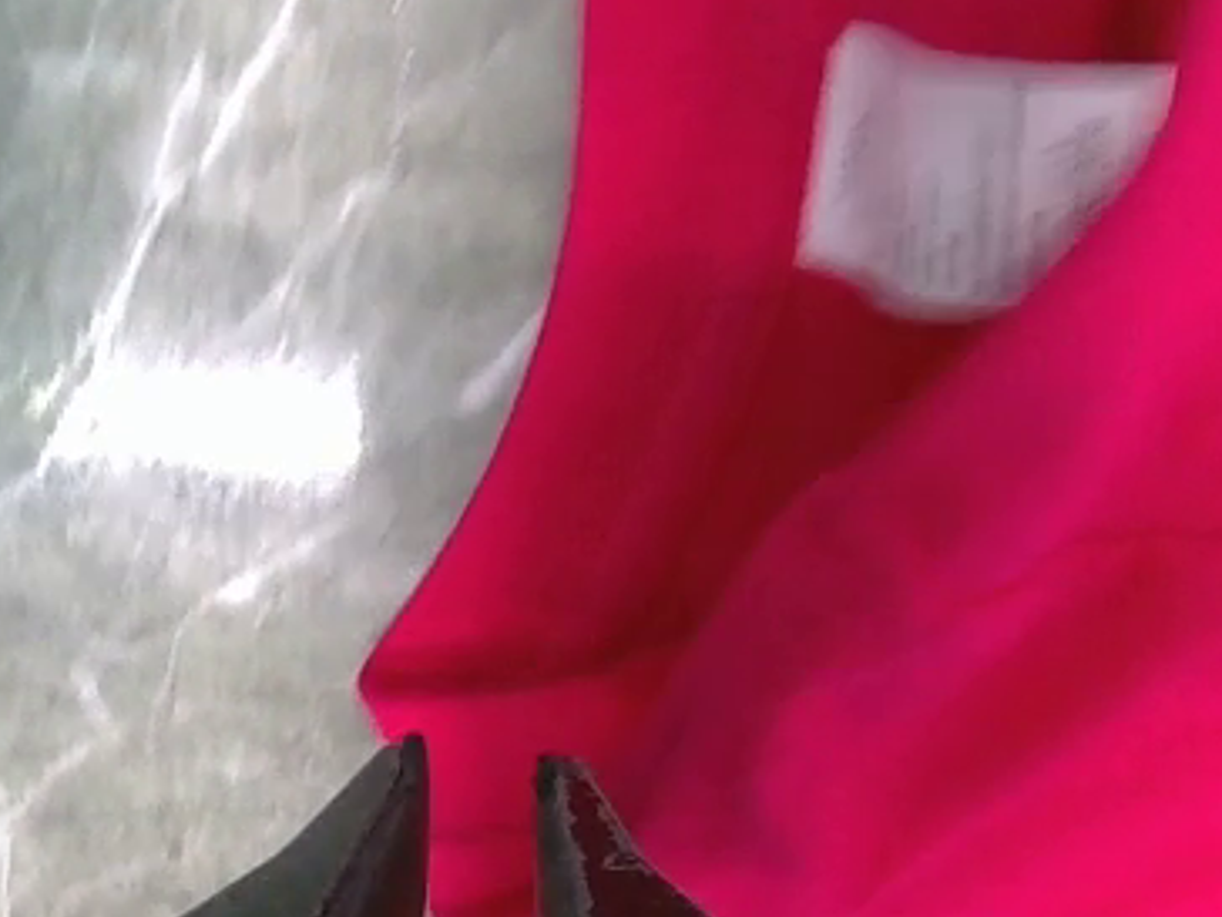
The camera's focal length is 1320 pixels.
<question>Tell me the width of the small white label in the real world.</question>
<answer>Close to 3.6 cm.</answer>
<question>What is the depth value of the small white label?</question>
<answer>15.2 cm.</answer>
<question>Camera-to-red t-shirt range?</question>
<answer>16.9 cm or so.</answer>
